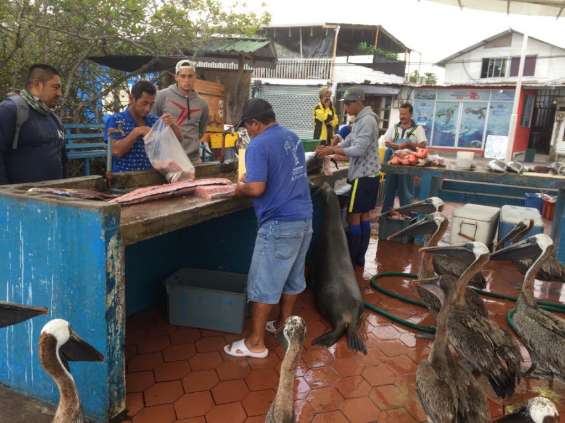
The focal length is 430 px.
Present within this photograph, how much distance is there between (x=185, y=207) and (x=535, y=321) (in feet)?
9.52

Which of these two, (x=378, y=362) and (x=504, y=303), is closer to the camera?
(x=378, y=362)

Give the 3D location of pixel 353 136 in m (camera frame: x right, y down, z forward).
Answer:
(0.87, -0.93, 5.31)

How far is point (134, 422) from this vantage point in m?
2.75

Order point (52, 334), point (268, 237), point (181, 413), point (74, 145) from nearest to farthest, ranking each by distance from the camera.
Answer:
1. point (52, 334)
2. point (181, 413)
3. point (268, 237)
4. point (74, 145)

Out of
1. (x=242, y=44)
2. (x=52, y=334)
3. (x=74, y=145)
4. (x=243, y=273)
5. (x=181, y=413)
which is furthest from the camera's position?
(x=242, y=44)

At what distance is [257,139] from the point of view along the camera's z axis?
3250 millimetres

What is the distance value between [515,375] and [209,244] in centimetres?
305

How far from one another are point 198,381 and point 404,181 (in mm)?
5390

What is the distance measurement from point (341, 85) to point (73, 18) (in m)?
15.5

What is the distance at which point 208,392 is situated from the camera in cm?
311

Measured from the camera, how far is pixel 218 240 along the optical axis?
4641 mm

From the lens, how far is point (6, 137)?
3430 millimetres

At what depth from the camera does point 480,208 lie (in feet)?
21.8

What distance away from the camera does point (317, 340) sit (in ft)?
12.5

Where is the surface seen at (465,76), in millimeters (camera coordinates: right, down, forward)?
(9600, -7123, 22547)

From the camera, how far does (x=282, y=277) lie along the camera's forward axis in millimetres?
3494

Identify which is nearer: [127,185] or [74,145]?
[127,185]

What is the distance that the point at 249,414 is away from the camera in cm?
289

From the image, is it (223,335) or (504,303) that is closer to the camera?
(223,335)

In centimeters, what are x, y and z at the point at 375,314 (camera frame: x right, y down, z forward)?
(99, 110, 454)

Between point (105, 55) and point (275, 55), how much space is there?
17.4ft

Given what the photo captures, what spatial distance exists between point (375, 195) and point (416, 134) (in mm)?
2704
